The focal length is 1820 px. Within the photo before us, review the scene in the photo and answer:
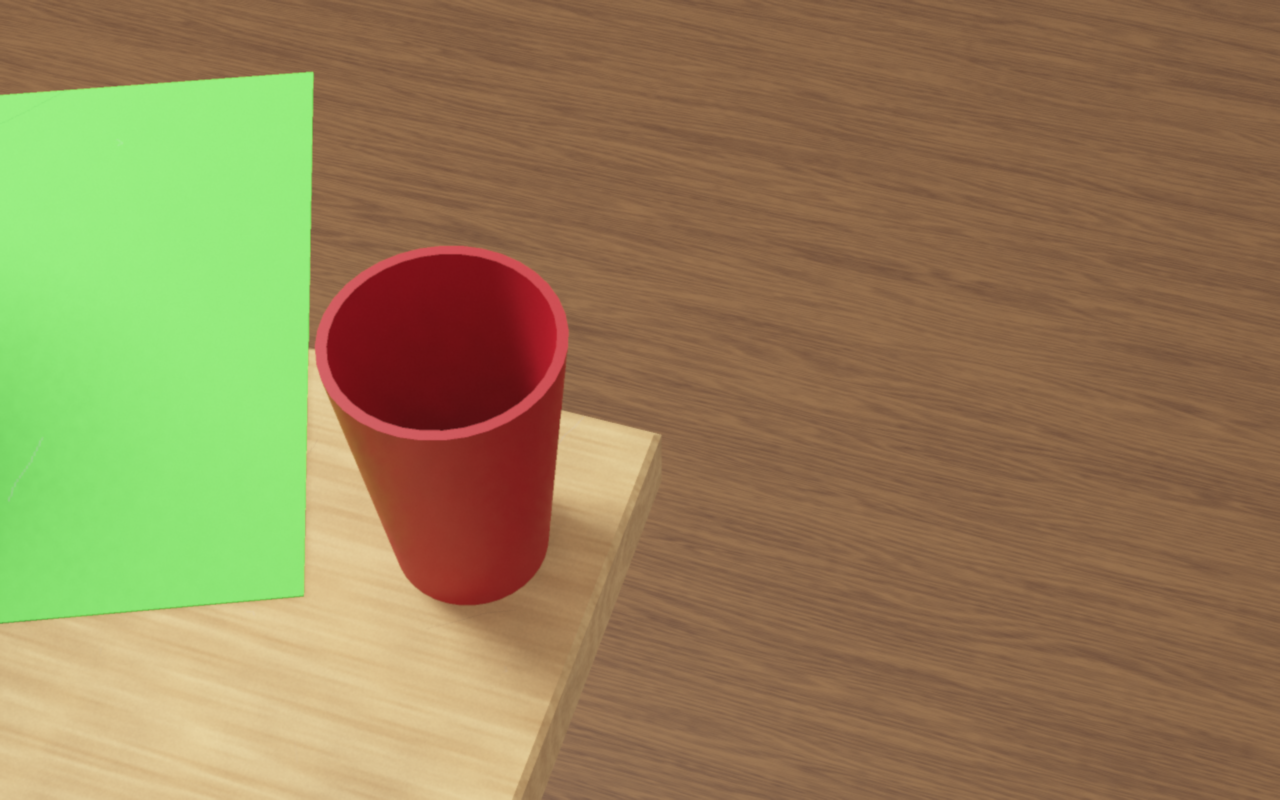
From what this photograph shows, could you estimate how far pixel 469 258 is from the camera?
1.637 feet

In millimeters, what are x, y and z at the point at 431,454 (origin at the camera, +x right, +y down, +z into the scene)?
(-53, 14, 465)

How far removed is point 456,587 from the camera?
20.89 inches

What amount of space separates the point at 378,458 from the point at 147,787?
119 mm

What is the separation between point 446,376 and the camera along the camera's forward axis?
20.94 inches

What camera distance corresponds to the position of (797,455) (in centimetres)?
136.1

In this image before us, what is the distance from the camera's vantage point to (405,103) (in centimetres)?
160.1

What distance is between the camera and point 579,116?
1589mm

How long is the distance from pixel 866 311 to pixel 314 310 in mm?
441

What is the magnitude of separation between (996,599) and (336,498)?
80.3 cm

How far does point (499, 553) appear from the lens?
20.39 inches

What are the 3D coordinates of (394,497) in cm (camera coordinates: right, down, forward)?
(-6.7, 2.6, 49.2)

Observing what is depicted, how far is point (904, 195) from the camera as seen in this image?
1.526 m

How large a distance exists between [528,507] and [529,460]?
25 millimetres

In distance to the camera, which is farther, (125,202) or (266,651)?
(125,202)

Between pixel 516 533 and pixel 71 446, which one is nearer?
pixel 516 533

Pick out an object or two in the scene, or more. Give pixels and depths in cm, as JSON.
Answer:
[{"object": "cup", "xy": [443, 374], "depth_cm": 53.1}]

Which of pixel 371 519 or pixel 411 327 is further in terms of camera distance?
pixel 371 519
